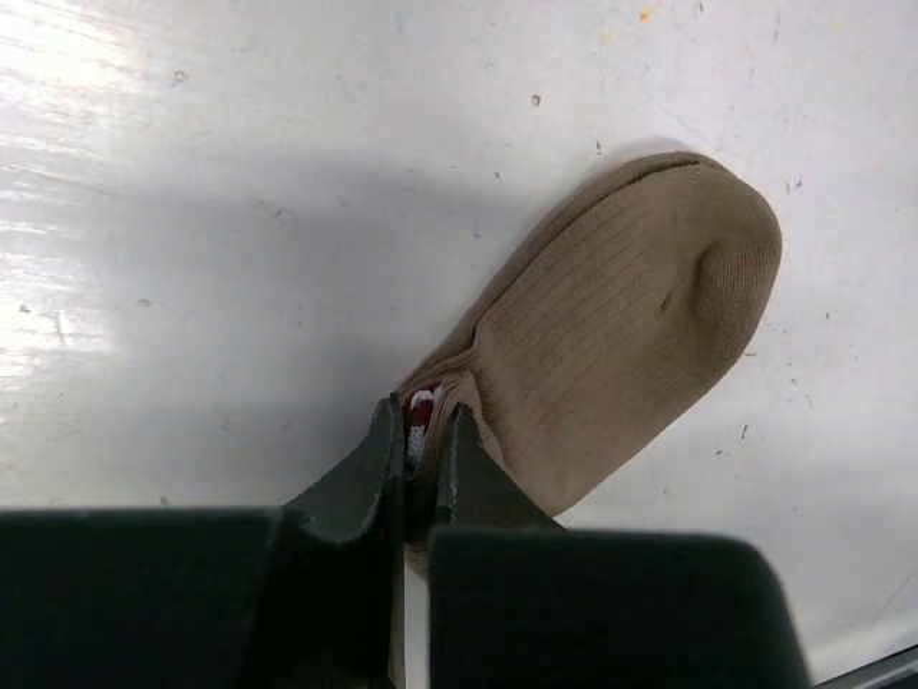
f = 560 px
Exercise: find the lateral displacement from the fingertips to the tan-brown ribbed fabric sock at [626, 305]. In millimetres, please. right by 58 mm
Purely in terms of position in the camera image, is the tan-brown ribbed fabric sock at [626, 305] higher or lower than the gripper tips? higher
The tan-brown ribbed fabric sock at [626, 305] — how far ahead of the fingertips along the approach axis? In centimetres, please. 4.2 cm
